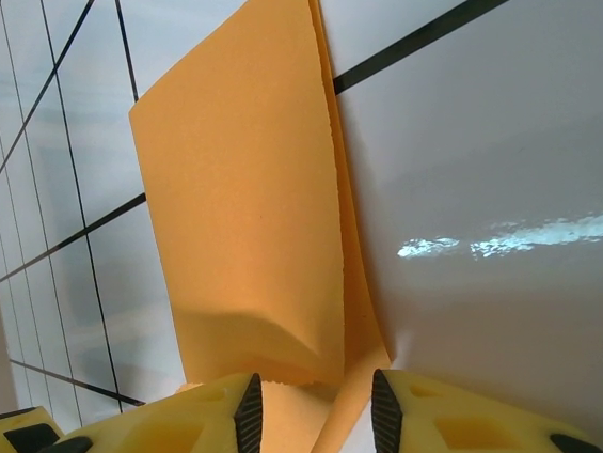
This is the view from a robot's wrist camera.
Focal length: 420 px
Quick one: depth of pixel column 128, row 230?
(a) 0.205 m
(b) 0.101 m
a
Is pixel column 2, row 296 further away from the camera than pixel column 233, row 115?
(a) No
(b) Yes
b
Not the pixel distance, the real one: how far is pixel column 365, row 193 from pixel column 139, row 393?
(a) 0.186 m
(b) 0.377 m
a
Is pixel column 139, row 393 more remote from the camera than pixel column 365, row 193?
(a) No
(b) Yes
b
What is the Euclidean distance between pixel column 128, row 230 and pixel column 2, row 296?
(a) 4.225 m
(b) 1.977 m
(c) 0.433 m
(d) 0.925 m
c
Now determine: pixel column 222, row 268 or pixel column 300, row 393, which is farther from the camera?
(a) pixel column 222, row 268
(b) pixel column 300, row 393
a
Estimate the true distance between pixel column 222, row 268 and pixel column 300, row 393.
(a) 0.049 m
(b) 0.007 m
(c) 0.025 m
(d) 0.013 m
a
